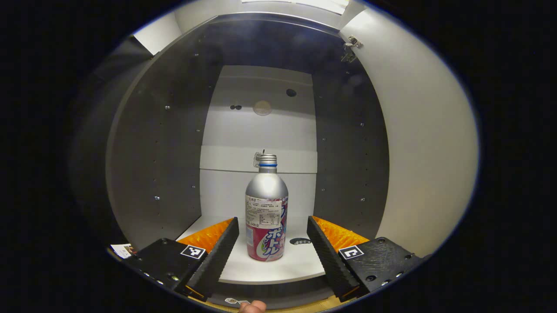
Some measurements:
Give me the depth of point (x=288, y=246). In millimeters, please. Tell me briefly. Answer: From the lens, point (x=288, y=246) is about 222mm away.
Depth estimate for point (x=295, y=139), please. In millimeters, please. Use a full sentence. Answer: The distance between the camera and point (x=295, y=139) comes out to 415mm.
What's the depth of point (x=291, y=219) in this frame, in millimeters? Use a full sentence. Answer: Relative to the camera, point (x=291, y=219) sits at a depth of 383mm.
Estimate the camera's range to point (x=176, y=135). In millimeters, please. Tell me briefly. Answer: The camera sees point (x=176, y=135) at a depth of 212mm.
